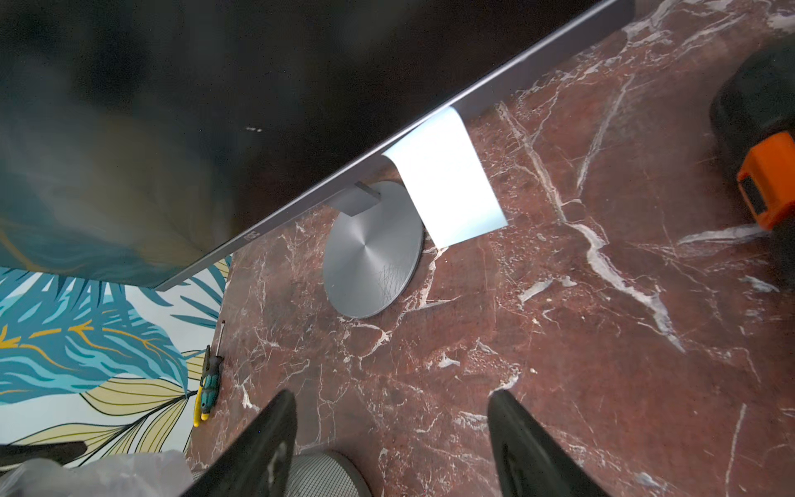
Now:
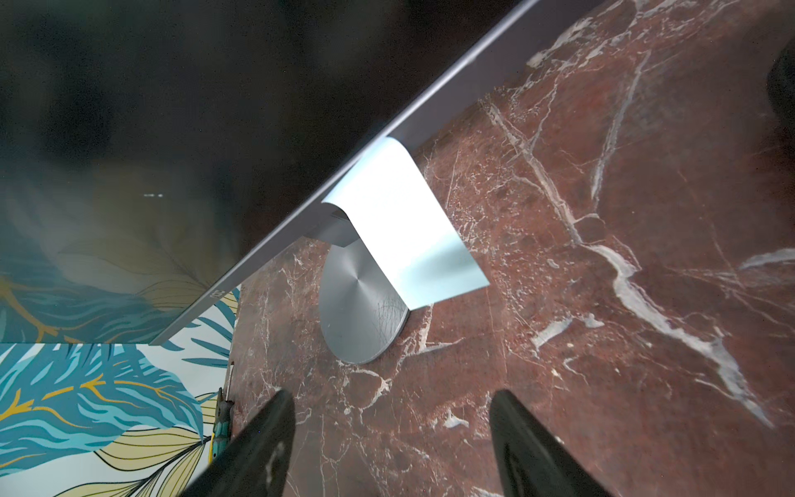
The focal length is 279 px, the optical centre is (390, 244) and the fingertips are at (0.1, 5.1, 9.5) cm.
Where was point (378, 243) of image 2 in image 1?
[422, 193]
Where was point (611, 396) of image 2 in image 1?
[577, 336]
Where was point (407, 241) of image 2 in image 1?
[450, 195]
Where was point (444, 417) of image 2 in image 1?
[439, 359]
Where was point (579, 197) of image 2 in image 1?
[567, 186]
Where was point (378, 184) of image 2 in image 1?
[432, 145]
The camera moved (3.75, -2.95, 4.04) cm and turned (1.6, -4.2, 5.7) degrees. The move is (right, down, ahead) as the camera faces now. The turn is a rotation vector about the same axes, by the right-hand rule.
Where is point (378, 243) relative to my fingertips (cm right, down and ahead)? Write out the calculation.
Match in image 1: (422, 193)
Lens distortion: small
Without the rotation = (422, 193) rotated by (-1.6, 4.2, -5.7) degrees = (438, 197)
Shift in x = 438 - 378 = 60 px
Pixels from centre = 438 - 390 = 48 px
Depth = (focal length * move right - pixels from centre * move ahead) / shift = (279 * 3.75 - 48 * 4.04) / 60 = (1046.25 - 193.92) / 60 = 852.33 / 60 = 14.2 cm
Right of the camera = (x - centre x) * depth / focal length = (378 - 390) * 14.2 / 279 = -0.6 cm
Down from the camera = (y - centre y) * depth / focal length = (243 - 244) * 14.2 / 279 = -0.1 cm
Offset = (right, down, depth) - fingertips = (-0.6, -0.1, 14.2) - (0.1, 5.1, 9.5) = (-0.7, -5.2, 4.7) cm
Would the fingertips close on that exact spot? no
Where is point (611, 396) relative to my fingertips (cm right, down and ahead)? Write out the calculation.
Match in image 1: (577, 336)
Lens distortion: small
Without the rotation = (577, 336) rotated by (-1.6, 4.2, -5.7) degrees = (620, 329)
Shift in y = 329 - 396 = -67 px
Pixels from centre = 329 - 244 = 85 px
Depth = (focal length * move down - pixels from centre * move ahead) / shift = (279 * (-2.95) - 85 * 4.04) / (-67) = (-823.05 - 343.4) / (-67) = -1166.45 / (-67) = 17.4 cm
Right of the camera ≈ 13.8 cm
Down from the camera ≈ 8.8 cm
Offset = (right, down, depth) - fingertips = (13.8, 8.8, 17.4) - (0.1, 5.1, 9.5) = (13.7, 3.7, 7.9) cm
Would the fingertips close on that exact spot? no
